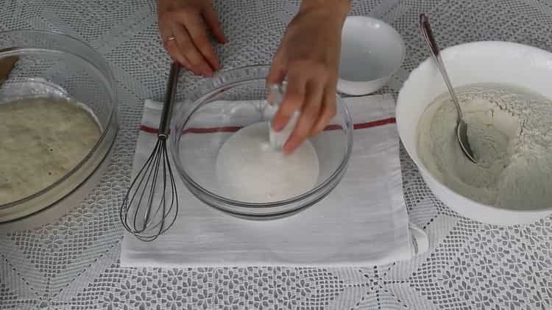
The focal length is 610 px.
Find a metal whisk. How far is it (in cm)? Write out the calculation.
Pixel: (154, 181)
Endpoints: (143, 240), (177, 64)
Size in the image = sqrt((177 - 143)^2 + (240 - 64)^2) = 179 px
Real size: about 22.2 cm
Depth = focal length * real size / size in the image = 610 * 22.2 / 179 = 75.7 cm
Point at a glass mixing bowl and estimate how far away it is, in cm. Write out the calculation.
Pixel: (232, 116)
Endpoints: (173, 120), (345, 169)
Size in the image = sqrt((345 - 173)^2 + (169 - 120)^2) = 179 px
Real size: about 23.3 cm
Depth = focal length * real size / size in the image = 610 * 23.3 / 179 = 79.4 cm
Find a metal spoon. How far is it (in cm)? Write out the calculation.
Pixel: (449, 85)
Endpoints: (422, 13), (472, 161)
Size in the image = sqrt((472 - 422)^2 + (161 - 13)^2) = 156 px
Real size: about 19.4 cm
Depth = focal length * real size / size in the image = 610 * 19.4 / 156 = 75.9 cm
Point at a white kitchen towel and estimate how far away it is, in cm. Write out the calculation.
Pixel: (306, 231)
Endpoints: (123, 240), (401, 194)
Size in the image = sqrt((401 - 123)^2 + (240 - 194)^2) = 282 px
Real size: about 33.6 cm
Depth = focal length * real size / size in the image = 610 * 33.6 / 282 = 72.7 cm
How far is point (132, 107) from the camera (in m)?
0.844
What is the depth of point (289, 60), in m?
0.697
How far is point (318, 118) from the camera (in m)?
0.683
